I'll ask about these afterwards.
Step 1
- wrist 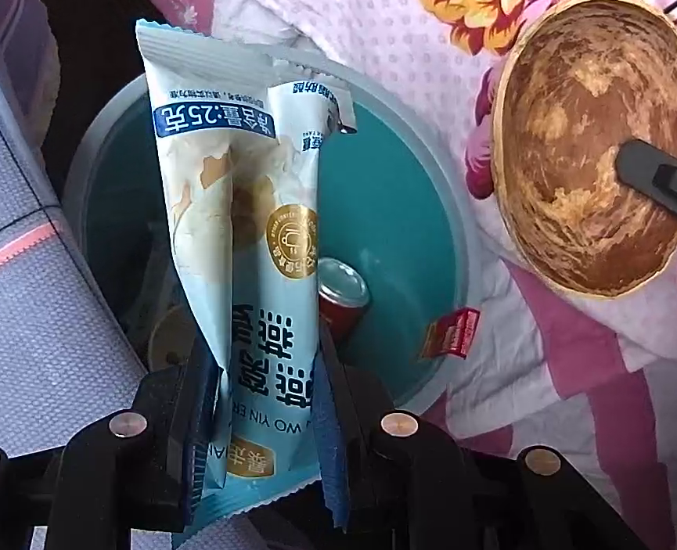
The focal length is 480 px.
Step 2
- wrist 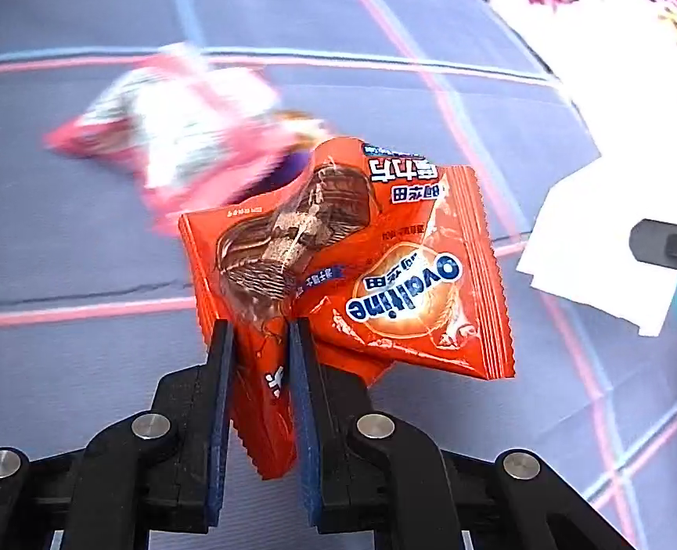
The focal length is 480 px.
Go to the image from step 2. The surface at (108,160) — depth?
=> 206 mm
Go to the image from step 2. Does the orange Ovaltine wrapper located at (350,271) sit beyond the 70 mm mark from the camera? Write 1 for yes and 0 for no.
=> 1
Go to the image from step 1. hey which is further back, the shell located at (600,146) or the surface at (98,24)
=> The surface at (98,24)
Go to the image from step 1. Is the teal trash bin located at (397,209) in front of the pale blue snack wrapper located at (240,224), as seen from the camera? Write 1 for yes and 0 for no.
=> 0
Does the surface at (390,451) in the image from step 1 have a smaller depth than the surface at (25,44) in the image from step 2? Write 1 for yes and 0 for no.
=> 1
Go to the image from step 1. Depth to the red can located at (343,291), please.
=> 376 mm
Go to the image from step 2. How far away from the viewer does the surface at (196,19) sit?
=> 279 mm
